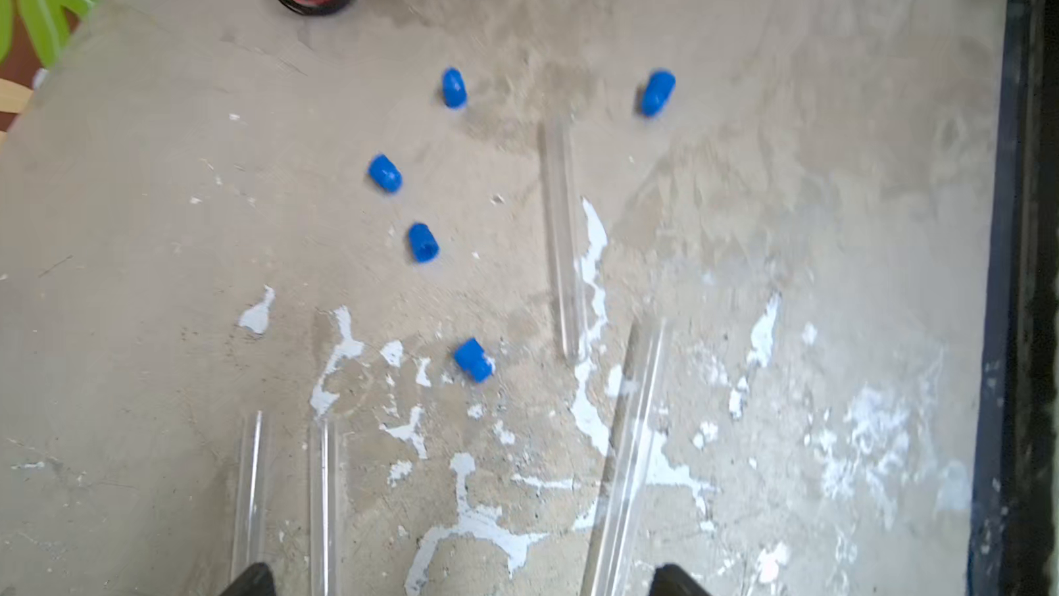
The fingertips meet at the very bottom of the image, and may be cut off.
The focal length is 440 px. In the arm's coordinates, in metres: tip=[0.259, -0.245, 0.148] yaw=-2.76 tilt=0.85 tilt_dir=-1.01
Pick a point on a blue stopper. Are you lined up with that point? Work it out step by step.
Blue stopper: at (472, 360)
Where the gripper would land if lowered straight down: (519, 551)
Gap right in the picture ≈ -0.019 m
Gap up in the picture ≈ 0.089 m
Picture right, in the arm's axes = (cos(yaw), sin(yaw)) = (cos(-2.76), sin(-2.76)) = (-0.928, -0.372)
Picture up, in the arm's axes = (-sin(yaw), cos(yaw)) = (0.372, -0.928)
Move = gap right × picture right + gap up × picture up = -0.019 × (-0.928, -0.372) + 0.089 × (0.372, -0.928) = (0.051, -0.076) m
Target = tip + move = (0.259, -0.245) + (0.051, -0.076) = (0.310, -0.321) m
Length of the move = √(0.051² + (-0.076)²) = 0.092 m
Lined up (within 0.02 m)? 0.092 ≥ 0.02, so no
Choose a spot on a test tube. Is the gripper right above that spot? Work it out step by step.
Test tube: at (608, 569)
Where the gripper would land if lowered straight down: (519, 551)
Gap right in the picture ≈ 0.041 m
Gap up in the picture ≈ -0.007 m
Picture right, in the arm's axes = (cos(yaw), sin(yaw)) = (cos(-2.76), sin(-2.76)) = (-0.928, -0.372)
Picture up, in the arm's axes = (-sin(yaw), cos(yaw)) = (0.372, -0.928)
Move = gap right × picture right + gap up × picture up = 0.041 × (-0.928, -0.372) + (-0.007) × (0.372, -0.928) = (-0.041, -0.009) m
Target = tip + move = (0.259, -0.245) + (-0.041, -0.009) = (0.218, -0.254) m
Length of the move = √((-0.041)² + (-0.009)²) = 0.042 m
Lined up (within 0.02 m)? 0.042 ≥ 0.02, so no
